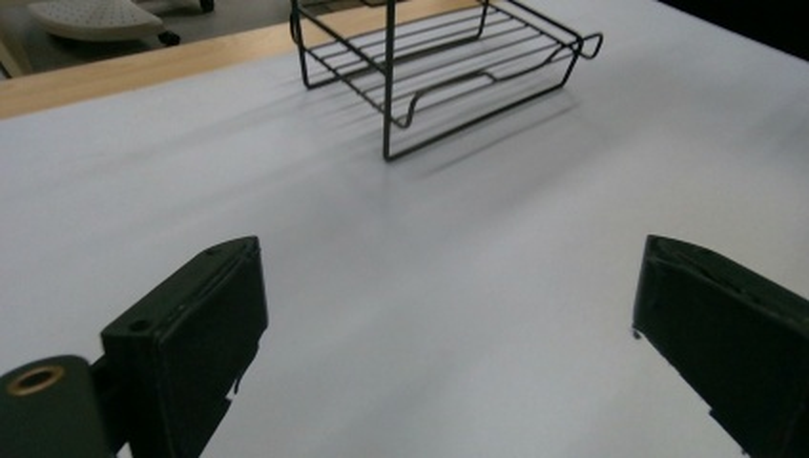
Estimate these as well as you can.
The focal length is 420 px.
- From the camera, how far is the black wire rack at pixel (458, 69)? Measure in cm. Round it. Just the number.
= 37
